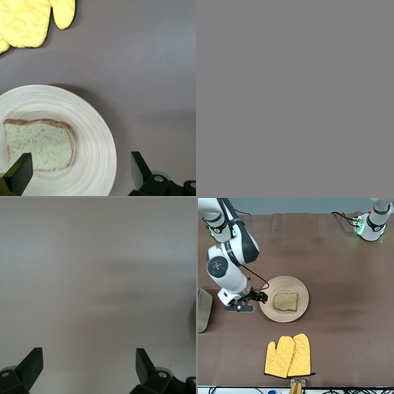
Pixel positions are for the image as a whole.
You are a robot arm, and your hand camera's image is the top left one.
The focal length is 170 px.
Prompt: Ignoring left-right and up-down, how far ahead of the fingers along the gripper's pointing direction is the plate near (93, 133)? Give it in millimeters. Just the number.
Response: 162

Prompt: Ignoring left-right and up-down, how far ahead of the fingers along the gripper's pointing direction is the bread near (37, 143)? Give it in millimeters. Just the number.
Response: 175

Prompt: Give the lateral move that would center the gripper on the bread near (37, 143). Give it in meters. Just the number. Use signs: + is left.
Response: 0.101

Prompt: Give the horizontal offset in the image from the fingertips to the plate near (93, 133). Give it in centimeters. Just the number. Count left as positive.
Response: -1.4

